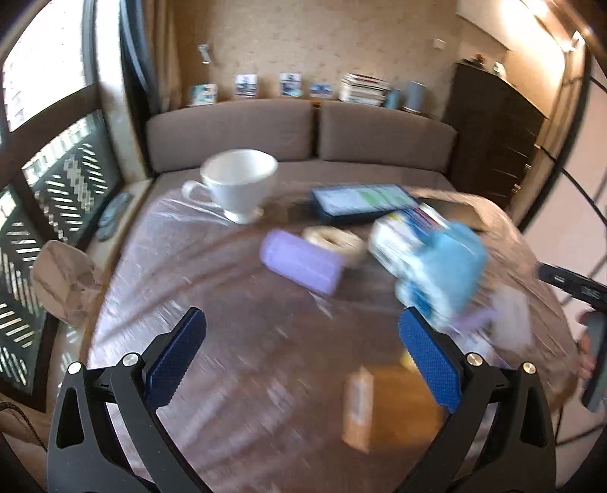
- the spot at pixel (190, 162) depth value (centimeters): 112
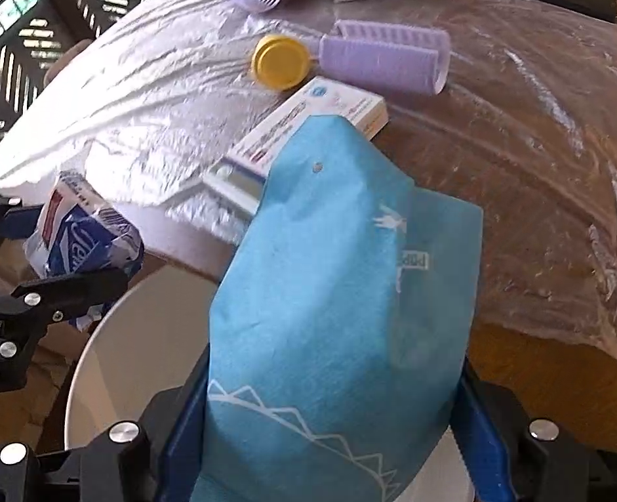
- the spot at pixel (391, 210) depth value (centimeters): 9
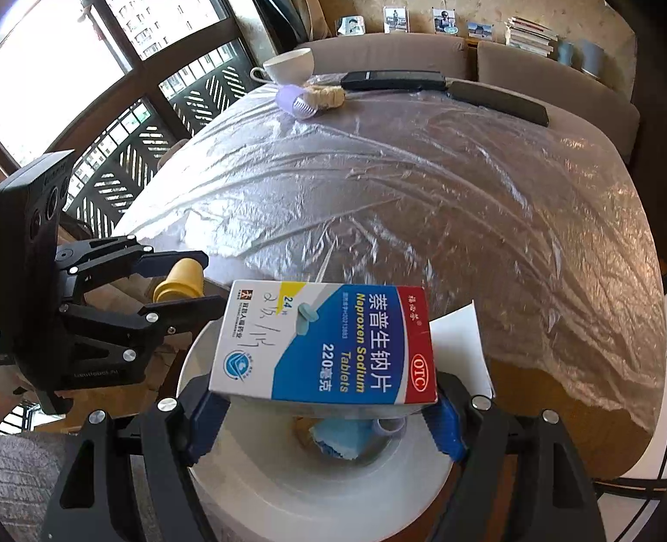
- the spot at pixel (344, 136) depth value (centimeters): 26
